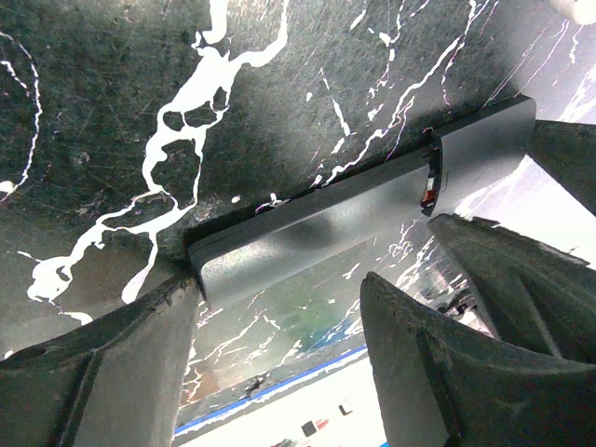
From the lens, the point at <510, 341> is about 0.160 m away.
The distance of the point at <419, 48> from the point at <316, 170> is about 0.048 m.
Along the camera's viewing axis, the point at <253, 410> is 0.418 m out.
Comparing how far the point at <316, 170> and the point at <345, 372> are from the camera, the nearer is the point at <316, 170>.
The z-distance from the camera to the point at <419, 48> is 0.117 m.
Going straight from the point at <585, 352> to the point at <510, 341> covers 0.028 m.
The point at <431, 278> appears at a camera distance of 0.359 m.
